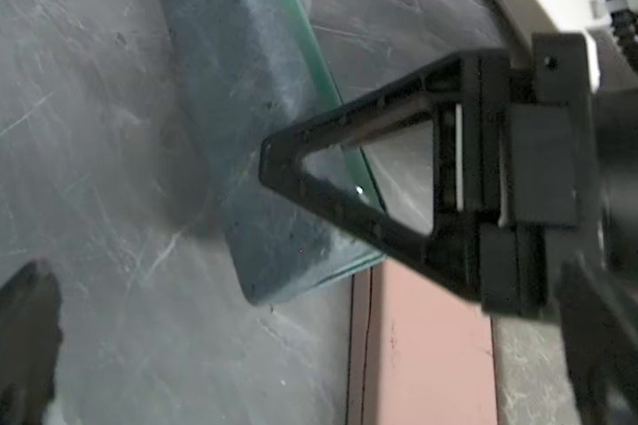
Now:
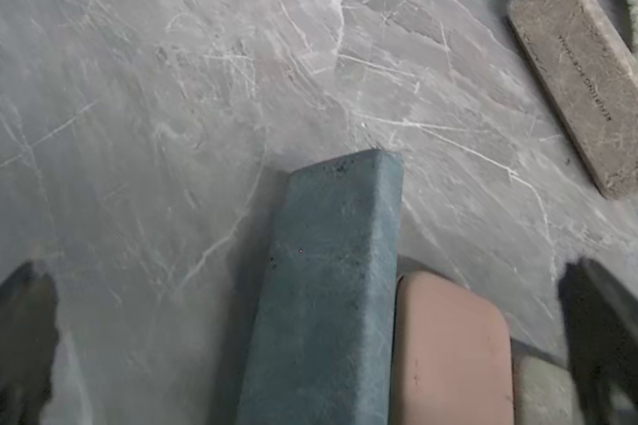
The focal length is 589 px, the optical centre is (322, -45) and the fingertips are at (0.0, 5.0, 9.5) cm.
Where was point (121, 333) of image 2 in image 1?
[89, 323]
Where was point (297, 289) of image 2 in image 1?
[267, 266]
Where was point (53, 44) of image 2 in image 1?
[3, 38]
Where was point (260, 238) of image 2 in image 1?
[229, 216]
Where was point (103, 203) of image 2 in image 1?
[65, 196]
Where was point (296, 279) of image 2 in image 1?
[265, 257]
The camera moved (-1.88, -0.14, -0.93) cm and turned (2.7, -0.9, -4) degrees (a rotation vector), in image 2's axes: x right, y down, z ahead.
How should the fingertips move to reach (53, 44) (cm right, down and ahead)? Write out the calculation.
Same point in image 1: (3, 38)
Lens distortion: small
Without the rotation = (3, 38) rotated by (-2.7, 0.9, 4) degrees = (7, 43)
Disparity in x = 7 − 53 = -46 px
Pixels from centre = 7 − 322 = -315 px
Depth = (focal length × move right − pixels from centre × move ahead) / disparity = (589 × (-1.88) − (-315) × (-0.93)) / (-46) = (-1107.32 − 292.95) / (-46) = -1400.27 / (-46) = 30.4 cm
Right of the camera ≈ -13.9 cm
Down from the camera ≈ 4.3 cm
Offset = (right, down, depth) − fingertips = (-13.9, 4.3, 30.4) − (0.0, 5.0, 9.5) = (-13.9, -0.7, 20.9) cm
Between the fingers? no
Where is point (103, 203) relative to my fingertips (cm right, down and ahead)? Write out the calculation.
Same point in image 1: (65, 196)
Lens distortion: small
Without the rotation = (65, 196) rotated by (-2.7, 0.9, 4) degrees = (54, 209)
Disparity in x = 54 − 103 = -49 px
Pixels from centre = 54 − 322 = -268 px
Depth = (focal length × move right − pixels from centre × move ahead) / disparity = (589 × (-1.88) − (-268) × (-0.93)) / (-49) = (-1107.32 − 249.24) / (-49) = -1356.56 / (-49) = 27.7 cm
Right of the camera ≈ -10.3 cm
Down from the camera ≈ 11.0 cm
Offset = (right, down, depth) − fingertips = (-10.3, 11.0, 27.7) − (0.0, 5.0, 9.5) = (-10.3, 6.0, 18.2) cm
Between the fingers? no
